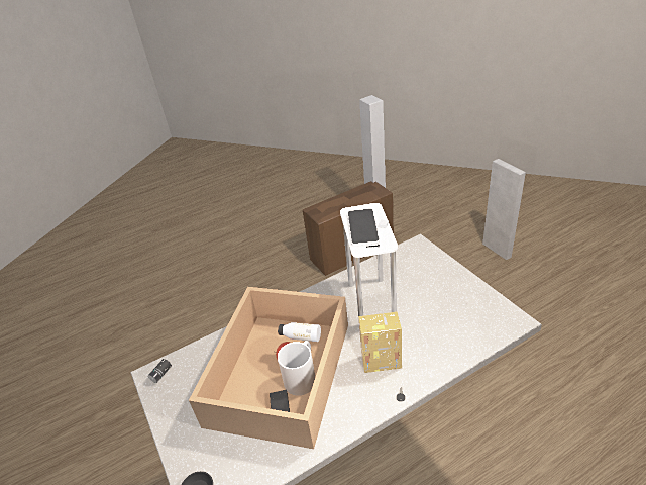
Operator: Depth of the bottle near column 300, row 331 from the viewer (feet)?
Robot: 4.4 feet.
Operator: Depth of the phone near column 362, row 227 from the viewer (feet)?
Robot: 4.5 feet.
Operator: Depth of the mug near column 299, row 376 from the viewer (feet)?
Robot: 4.2 feet.
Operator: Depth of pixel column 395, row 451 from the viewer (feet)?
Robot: 6.9 feet.
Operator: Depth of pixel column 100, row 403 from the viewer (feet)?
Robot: 8.0 feet.
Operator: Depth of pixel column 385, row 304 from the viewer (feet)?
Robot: 5.1 feet.
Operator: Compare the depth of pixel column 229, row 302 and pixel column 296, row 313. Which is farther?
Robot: Pixel column 229, row 302.
